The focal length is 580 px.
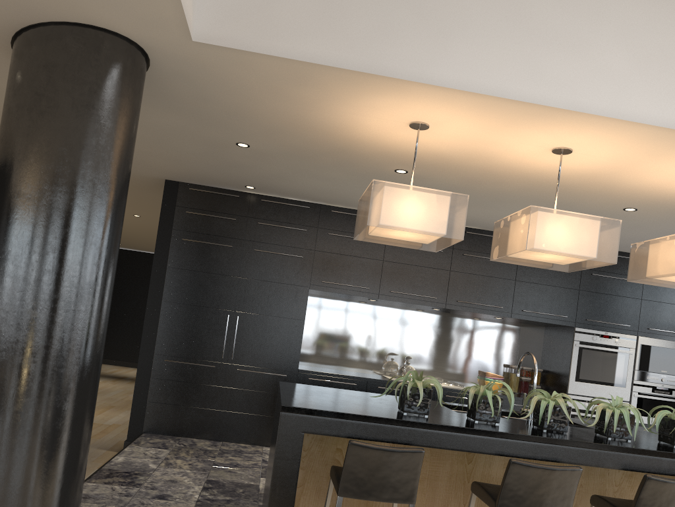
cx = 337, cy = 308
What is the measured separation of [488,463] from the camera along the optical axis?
347 centimetres

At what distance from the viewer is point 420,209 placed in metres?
3.18

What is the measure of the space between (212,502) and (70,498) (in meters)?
1.19

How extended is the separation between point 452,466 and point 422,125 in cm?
202

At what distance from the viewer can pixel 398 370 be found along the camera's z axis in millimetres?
6693

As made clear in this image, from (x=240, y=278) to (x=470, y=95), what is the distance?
11.2 feet

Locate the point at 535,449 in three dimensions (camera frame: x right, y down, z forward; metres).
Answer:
(0.99, 0.70, 2.91)

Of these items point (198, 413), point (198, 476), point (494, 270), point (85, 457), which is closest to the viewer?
point (85, 457)

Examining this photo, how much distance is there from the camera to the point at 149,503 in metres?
3.68

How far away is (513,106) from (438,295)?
316 centimetres

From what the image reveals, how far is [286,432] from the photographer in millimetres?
2775

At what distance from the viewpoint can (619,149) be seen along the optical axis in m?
3.43

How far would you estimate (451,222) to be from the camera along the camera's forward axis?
126 inches

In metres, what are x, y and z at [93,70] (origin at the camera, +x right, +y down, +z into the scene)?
(-1.16, -1.14, 2.78)

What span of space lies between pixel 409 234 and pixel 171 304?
10.4 ft

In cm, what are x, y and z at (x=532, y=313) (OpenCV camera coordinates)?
(207, 4, 617)

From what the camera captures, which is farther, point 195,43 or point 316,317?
point 316,317

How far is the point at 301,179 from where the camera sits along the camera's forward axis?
5.12m

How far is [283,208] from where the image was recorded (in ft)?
19.4

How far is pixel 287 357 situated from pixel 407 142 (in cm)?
278

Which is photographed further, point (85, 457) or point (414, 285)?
point (414, 285)

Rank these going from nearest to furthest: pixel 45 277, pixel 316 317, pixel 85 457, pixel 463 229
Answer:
1. pixel 45 277
2. pixel 85 457
3. pixel 463 229
4. pixel 316 317
